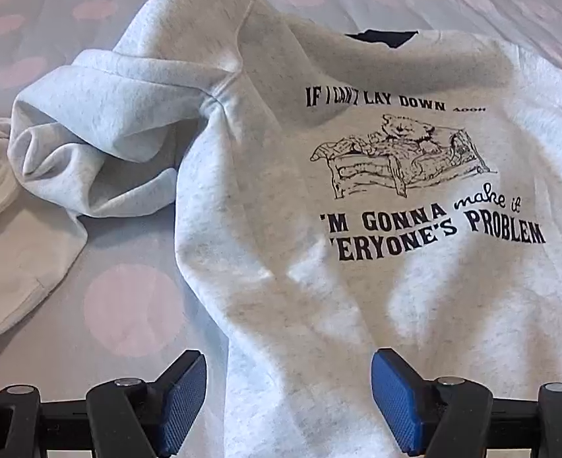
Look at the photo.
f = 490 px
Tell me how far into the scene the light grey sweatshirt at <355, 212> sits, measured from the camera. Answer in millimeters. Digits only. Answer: 356
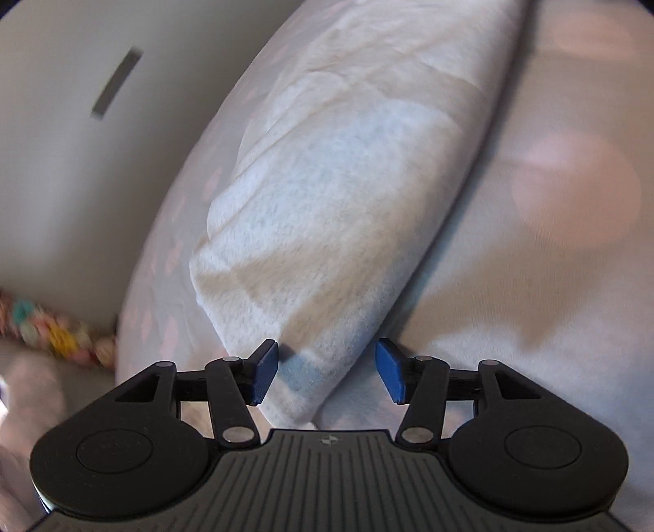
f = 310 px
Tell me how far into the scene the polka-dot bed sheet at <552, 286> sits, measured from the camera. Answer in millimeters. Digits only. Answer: 103
